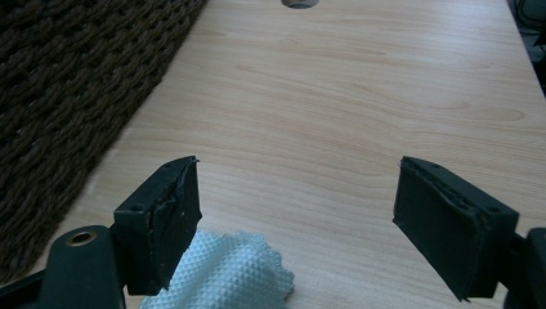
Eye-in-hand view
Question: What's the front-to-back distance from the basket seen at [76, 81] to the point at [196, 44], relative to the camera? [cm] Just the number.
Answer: 12.7

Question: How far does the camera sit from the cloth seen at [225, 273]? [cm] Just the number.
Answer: 12.5

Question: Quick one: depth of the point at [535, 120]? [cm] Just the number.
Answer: 22.7

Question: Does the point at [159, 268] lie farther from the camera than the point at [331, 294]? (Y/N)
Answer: N

